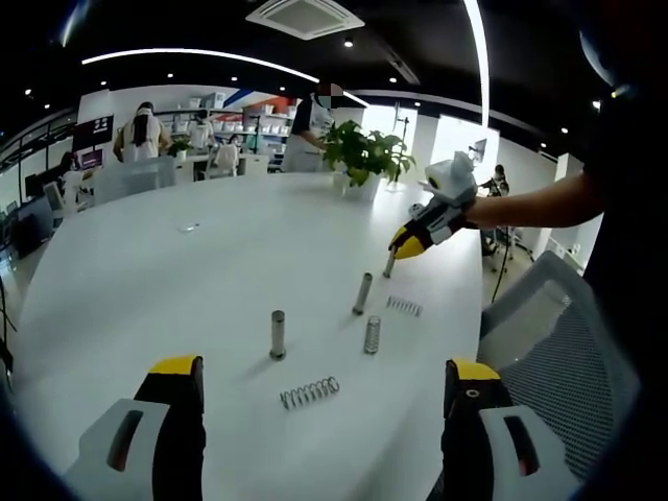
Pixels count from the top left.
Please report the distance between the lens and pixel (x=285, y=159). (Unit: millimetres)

1572 millimetres.

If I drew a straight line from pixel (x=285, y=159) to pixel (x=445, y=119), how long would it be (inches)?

179.9 inches.

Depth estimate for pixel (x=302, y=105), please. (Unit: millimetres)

1338 millimetres.

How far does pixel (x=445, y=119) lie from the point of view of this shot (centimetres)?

388.4 centimetres.

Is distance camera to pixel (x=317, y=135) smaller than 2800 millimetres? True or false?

True.

